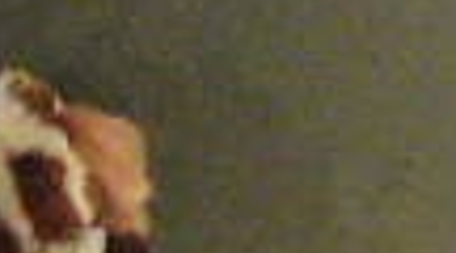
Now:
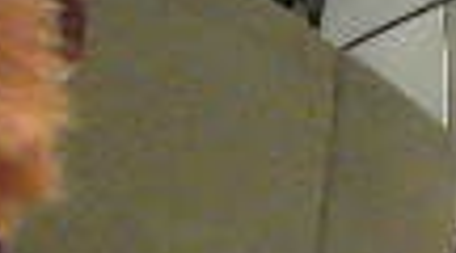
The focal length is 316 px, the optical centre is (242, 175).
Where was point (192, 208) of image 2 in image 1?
[388, 181]
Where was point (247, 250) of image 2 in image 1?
out of view
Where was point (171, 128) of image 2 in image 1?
[351, 31]
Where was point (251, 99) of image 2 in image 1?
[437, 14]
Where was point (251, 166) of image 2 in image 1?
[450, 115]
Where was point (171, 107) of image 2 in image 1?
out of view
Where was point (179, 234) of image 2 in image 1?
[371, 229]
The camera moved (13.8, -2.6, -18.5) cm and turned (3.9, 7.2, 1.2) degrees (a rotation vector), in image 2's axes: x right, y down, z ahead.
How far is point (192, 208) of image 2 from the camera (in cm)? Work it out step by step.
Same point in image 1: (388, 181)
Lens distortion: too large to triangulate
Depth ≈ 39.9 cm
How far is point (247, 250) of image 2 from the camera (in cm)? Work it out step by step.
Same point in image 1: out of view, so can't triangulate
Depth ≈ 43.4 cm
